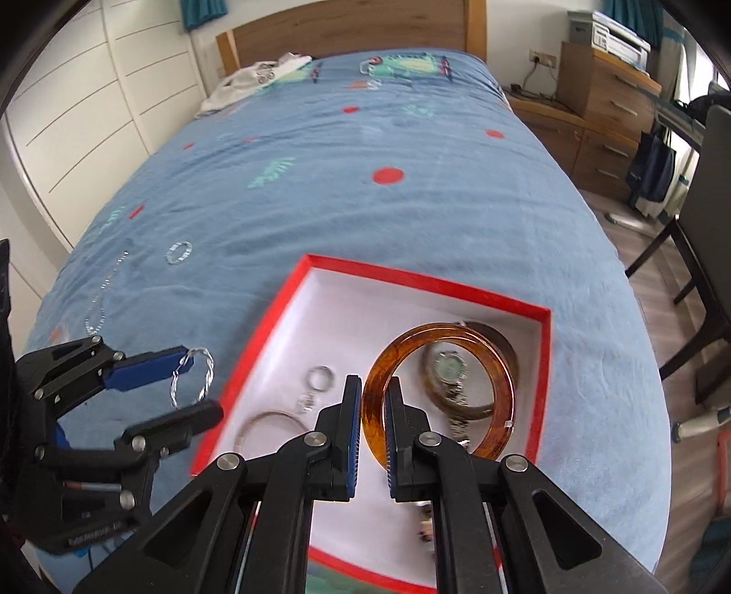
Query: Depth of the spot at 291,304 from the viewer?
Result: ~23.0 cm.
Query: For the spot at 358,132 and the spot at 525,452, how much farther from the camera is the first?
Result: ~33.2 cm.
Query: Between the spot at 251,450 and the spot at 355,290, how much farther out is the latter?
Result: ~6.4 cm.
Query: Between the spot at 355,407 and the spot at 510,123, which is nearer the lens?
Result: The spot at 355,407.
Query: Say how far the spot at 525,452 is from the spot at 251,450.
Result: ~19.4 cm.
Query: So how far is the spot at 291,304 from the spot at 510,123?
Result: ~69.9 cm.
